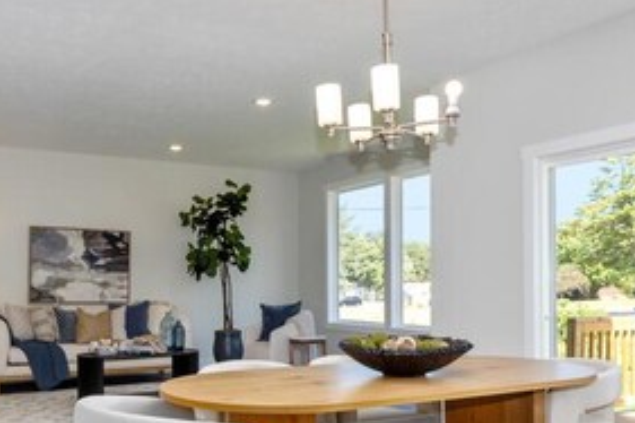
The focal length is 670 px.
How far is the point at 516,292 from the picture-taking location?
15.1 feet

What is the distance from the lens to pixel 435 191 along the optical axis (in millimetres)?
5302

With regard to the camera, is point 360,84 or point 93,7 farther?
point 360,84

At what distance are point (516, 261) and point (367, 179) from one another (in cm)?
312

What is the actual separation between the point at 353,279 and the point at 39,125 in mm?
3760

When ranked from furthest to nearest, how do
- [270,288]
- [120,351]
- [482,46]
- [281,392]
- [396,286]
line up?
[270,288]
[396,286]
[120,351]
[482,46]
[281,392]

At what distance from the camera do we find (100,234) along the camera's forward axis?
7462 millimetres

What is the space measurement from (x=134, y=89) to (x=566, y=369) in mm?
3717

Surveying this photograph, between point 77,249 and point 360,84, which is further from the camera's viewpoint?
point 77,249

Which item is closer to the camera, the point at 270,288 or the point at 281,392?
the point at 281,392

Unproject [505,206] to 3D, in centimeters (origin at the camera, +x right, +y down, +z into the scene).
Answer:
(125, -1, 476)

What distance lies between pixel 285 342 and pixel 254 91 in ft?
8.01

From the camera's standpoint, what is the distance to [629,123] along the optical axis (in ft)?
13.3

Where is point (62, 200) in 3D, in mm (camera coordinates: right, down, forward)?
(-2861, -119, 7315)

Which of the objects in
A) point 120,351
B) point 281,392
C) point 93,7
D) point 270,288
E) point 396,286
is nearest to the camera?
point 281,392

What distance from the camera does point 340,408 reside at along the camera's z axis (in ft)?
6.37

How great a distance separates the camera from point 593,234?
4.35 m

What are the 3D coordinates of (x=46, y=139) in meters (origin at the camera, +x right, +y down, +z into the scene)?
(-2.76, -0.72, 6.68)

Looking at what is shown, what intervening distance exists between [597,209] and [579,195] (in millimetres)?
152

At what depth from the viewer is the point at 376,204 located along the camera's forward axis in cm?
752

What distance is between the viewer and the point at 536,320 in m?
4.47

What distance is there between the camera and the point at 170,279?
7.93m

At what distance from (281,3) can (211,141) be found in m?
3.37
